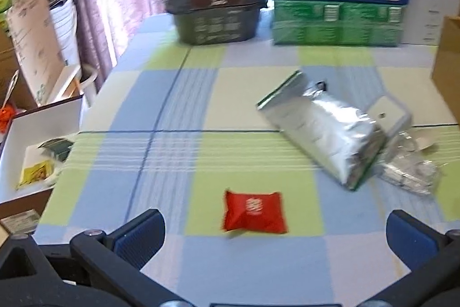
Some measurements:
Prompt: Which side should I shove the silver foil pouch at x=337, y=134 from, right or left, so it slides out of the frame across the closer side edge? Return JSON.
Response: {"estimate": "left"}

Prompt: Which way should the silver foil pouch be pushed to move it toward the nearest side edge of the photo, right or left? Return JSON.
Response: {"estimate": "right"}

